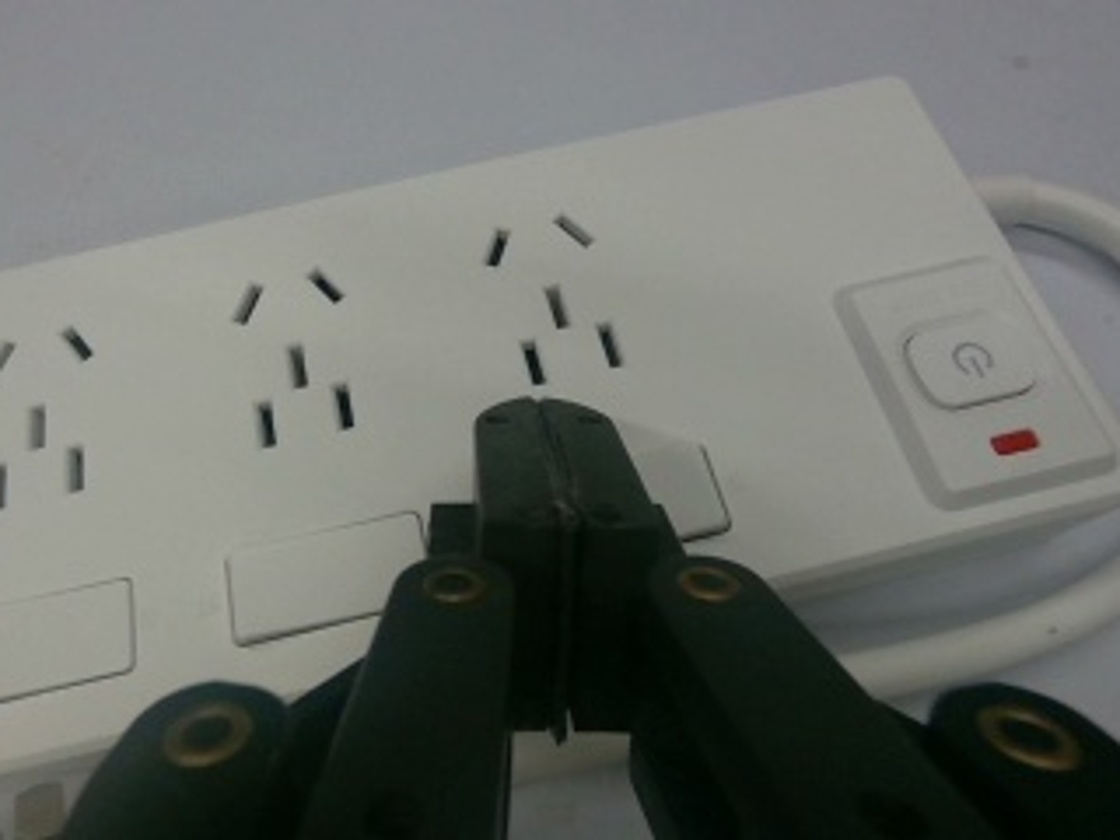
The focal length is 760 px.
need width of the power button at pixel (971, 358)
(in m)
0.018

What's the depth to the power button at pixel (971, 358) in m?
0.115

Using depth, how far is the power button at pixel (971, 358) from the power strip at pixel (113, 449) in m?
0.135

